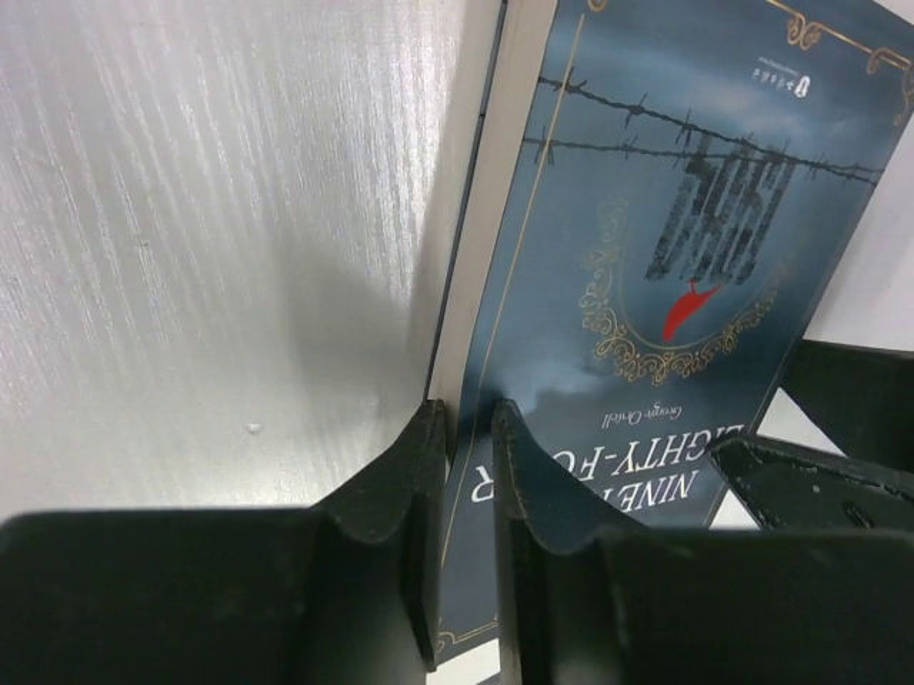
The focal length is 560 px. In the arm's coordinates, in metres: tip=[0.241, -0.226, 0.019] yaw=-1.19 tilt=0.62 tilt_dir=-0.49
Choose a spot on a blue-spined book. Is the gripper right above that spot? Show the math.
Blue-spined book: at (683, 153)
Where the gripper would land: (467, 415)
Offset right in the picture ≈ 0.057 m
Offset up in the picture ≈ 0.063 m
Picture right, in the arm's axes = (cos(yaw), sin(yaw)) = (cos(-1.19), sin(-1.19)) = (0.372, -0.928)
Picture up, in the arm's axes = (-sin(yaw), cos(yaw)) = (0.928, 0.372)
Move = offset right × picture right + offset up × picture up = 0.057 × (0.372, -0.928) + 0.063 × (0.928, 0.372) = (0.080, -0.029) m
Target = tip + move = (0.241, -0.226) + (0.080, -0.029) = (0.321, -0.255) m
Length of the move = √(0.080² + (-0.029)²) = 0.085 m
Lined up (within 0.02 m)? 0.085 ≥ 0.02, so no
